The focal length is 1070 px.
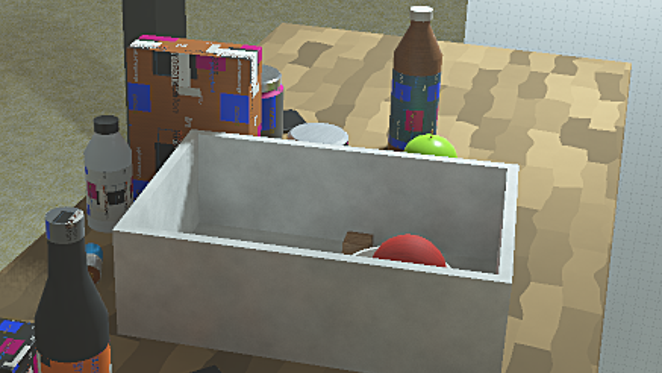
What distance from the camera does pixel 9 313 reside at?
1.11 metres

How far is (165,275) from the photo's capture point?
1.04 meters

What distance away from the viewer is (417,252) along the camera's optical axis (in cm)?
102.9

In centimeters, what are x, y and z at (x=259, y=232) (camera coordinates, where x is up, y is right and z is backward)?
(-5.6, -8.5, -128.5)

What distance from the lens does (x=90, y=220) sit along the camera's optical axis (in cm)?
127.8

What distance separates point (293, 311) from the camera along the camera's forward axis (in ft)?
3.39

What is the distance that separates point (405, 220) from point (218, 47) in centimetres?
30.4

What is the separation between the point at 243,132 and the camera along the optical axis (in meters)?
1.29

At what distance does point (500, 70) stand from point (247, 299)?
941mm

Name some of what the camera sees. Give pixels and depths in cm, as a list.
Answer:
- box (188,96): 128.1 cm
- bottle (415,82): 144.7 cm

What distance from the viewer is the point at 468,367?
1.02m

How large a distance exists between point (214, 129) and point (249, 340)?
32.8 cm

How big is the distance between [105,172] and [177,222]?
11.1 cm

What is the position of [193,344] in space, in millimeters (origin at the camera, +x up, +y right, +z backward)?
(-159, -138, -1072)

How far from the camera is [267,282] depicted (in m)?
1.02
